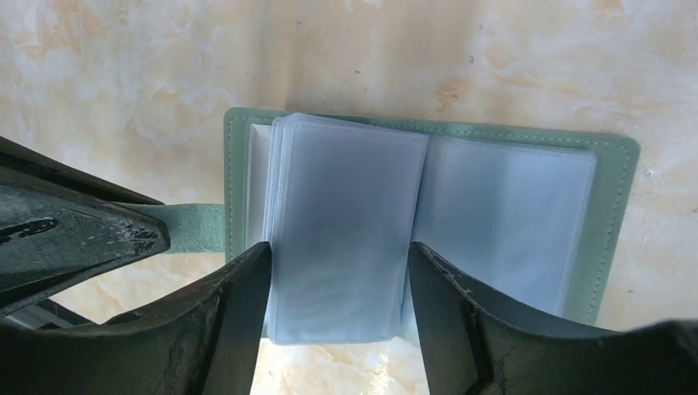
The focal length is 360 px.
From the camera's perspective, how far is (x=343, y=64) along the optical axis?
6.27 inches

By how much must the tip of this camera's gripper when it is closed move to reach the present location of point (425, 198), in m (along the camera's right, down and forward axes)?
(0.037, -0.021, 0.006)

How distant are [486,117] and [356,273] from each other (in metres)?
0.082

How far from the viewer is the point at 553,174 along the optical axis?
139 millimetres

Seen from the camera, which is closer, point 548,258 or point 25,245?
point 25,245

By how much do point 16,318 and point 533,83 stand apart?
42.6 cm

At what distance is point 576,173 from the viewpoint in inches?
5.35

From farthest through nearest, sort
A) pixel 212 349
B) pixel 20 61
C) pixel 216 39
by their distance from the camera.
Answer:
pixel 20 61 > pixel 216 39 > pixel 212 349

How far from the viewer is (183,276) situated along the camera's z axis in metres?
0.223

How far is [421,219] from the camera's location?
0.509ft

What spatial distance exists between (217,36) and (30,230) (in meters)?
0.118

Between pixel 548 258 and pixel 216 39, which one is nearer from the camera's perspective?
pixel 548 258

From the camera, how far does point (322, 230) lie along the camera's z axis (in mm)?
137

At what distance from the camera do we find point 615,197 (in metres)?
0.133

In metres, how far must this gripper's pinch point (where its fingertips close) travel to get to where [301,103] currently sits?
0.072

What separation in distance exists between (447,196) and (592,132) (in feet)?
0.191

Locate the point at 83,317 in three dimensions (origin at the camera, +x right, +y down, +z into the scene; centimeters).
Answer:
(-20.6, 9.1, 27.3)

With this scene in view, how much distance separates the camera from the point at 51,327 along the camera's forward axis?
12.21 inches

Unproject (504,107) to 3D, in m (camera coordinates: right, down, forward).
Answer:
(0.062, -0.037, 0.140)

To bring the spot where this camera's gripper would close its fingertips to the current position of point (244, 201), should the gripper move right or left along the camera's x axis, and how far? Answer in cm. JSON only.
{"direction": "left", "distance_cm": 3.9}

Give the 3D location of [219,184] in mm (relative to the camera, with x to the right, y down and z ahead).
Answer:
(-72, -8, 198)

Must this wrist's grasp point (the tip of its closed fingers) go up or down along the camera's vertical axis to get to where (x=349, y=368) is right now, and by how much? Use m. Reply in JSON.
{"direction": "down", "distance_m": 0.071}

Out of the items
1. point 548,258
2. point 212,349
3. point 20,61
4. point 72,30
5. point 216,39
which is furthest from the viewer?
point 20,61

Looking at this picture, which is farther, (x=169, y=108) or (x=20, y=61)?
(x=20, y=61)

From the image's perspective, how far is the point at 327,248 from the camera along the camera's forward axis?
5.49 inches

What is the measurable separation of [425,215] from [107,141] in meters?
0.201

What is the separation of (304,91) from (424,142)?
64mm
